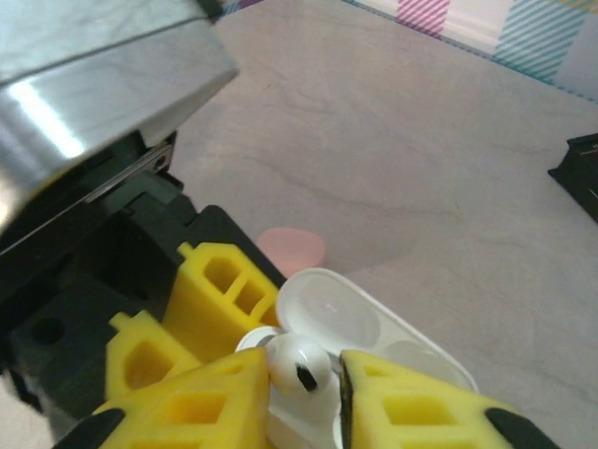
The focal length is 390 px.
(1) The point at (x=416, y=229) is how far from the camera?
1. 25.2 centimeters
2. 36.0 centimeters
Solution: 2
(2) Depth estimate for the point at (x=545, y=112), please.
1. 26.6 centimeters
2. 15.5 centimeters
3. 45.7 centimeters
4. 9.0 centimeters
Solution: 3
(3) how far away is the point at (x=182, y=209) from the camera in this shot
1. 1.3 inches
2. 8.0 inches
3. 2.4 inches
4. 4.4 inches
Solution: 4
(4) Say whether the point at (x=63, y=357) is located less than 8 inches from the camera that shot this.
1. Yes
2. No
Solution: 1
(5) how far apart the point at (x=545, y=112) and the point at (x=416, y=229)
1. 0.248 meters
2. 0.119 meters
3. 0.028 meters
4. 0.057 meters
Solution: 1
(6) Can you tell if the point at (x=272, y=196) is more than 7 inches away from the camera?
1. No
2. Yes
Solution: 2
